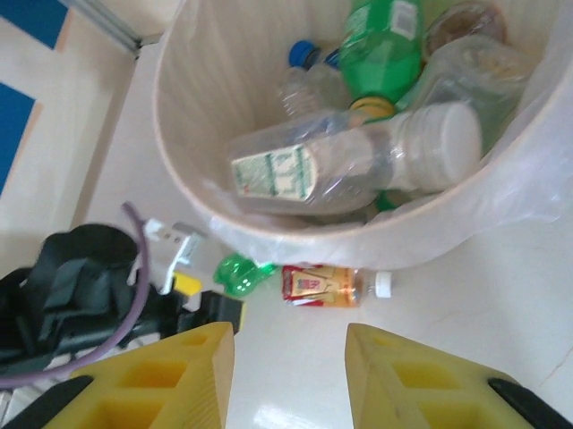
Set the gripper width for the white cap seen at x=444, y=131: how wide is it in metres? Looks like 0.033 m.
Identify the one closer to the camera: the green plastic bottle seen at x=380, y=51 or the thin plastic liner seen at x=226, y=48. The green plastic bottle, I think.
